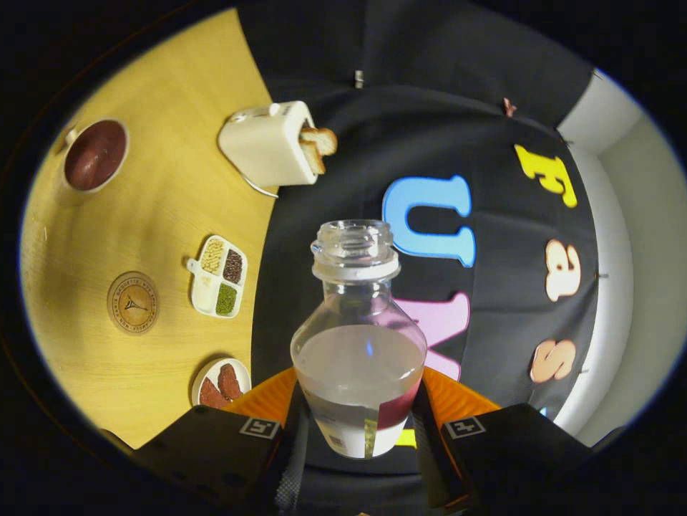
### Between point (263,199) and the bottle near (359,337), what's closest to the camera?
Looking at point (263,199) and the bottle near (359,337), the camera sits closer to the bottle near (359,337).

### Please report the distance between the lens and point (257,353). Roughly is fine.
From where the picture was taken, point (257,353) is about 62 centimeters away.

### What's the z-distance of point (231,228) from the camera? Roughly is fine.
In camera coordinates, point (231,228) has a depth of 49 centimeters.

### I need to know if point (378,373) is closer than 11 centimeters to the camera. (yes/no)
yes

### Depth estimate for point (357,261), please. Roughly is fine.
From the viewpoint of this photo, point (357,261) is 9 centimeters away.

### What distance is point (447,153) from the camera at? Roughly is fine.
In camera coordinates, point (447,153) has a depth of 71 centimeters.

